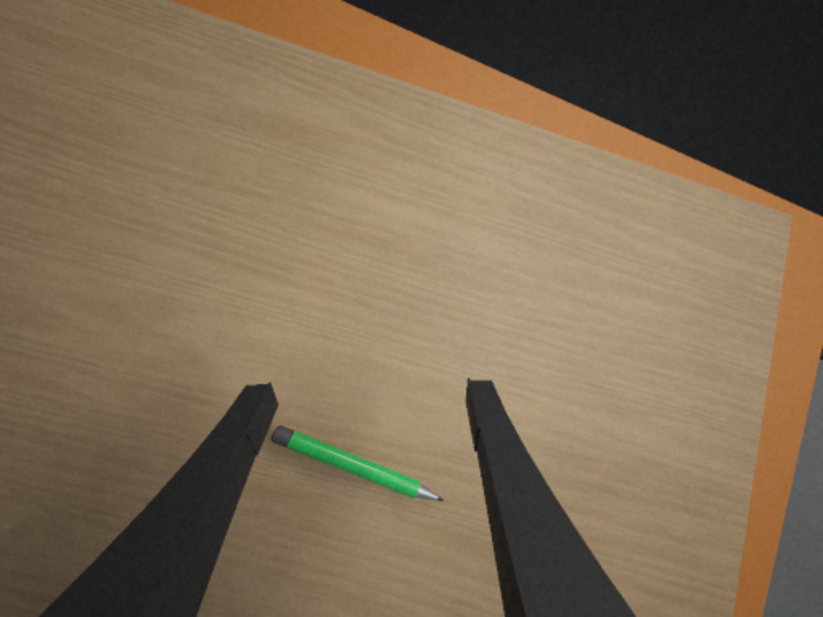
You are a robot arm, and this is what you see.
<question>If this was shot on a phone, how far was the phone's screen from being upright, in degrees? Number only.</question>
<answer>82</answer>
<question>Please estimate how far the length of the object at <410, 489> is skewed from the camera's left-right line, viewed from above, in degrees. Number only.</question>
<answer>23</answer>
